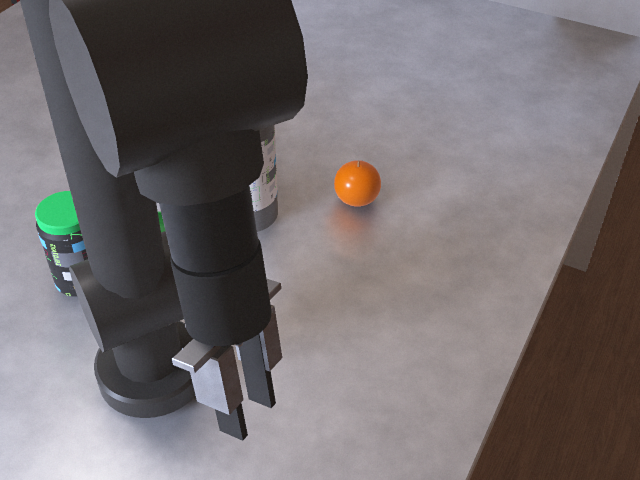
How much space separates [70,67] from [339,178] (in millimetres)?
757

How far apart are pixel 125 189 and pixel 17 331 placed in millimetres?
404

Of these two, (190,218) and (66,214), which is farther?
(66,214)

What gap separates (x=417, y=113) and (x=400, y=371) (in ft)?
1.761

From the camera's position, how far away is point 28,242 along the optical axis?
1.155m

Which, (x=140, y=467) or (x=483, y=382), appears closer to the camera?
(x=140, y=467)

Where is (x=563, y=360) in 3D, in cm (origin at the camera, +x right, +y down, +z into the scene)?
(53.3, 26.4, 179.4)

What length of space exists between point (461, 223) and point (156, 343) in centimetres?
49.8

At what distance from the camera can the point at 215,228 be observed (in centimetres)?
47.7

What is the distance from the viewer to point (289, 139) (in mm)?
1327

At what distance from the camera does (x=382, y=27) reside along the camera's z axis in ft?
5.180

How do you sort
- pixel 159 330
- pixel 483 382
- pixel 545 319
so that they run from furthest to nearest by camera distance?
pixel 545 319, pixel 483 382, pixel 159 330

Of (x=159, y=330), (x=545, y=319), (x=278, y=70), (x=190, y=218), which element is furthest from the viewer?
(x=545, y=319)

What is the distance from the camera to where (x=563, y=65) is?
1.487 meters

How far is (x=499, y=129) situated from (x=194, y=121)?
100.5cm

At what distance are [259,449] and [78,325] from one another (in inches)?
11.80

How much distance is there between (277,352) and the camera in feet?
1.920

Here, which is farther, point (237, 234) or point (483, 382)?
point (483, 382)

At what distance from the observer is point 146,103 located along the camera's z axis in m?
0.398

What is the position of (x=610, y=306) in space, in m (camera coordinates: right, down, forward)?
(0.675, 0.155, 1.906)

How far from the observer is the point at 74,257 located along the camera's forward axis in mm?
1026

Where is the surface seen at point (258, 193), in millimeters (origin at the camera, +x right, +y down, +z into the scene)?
(-84, -64, 1125)

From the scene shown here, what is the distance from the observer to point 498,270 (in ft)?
3.677
